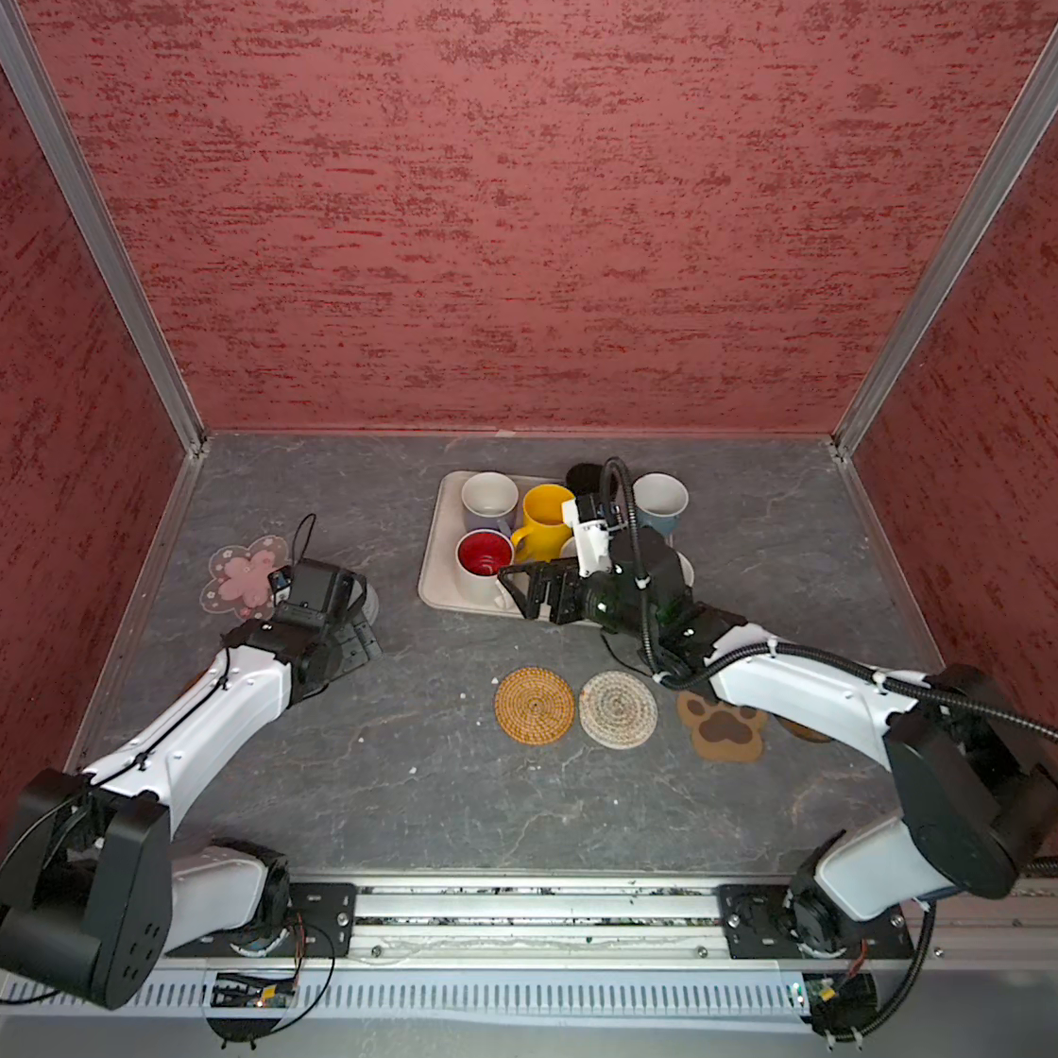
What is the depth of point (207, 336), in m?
1.113
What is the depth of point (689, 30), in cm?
76.6
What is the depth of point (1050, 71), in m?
0.786
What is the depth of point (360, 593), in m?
0.754
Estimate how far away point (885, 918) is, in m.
0.759
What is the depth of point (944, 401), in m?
1.018
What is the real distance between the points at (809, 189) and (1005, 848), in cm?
79.8
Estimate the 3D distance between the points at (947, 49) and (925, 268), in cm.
30.1
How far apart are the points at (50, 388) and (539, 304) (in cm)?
68.3
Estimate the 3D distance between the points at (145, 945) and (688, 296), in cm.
99.0
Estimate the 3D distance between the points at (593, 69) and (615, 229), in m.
0.208
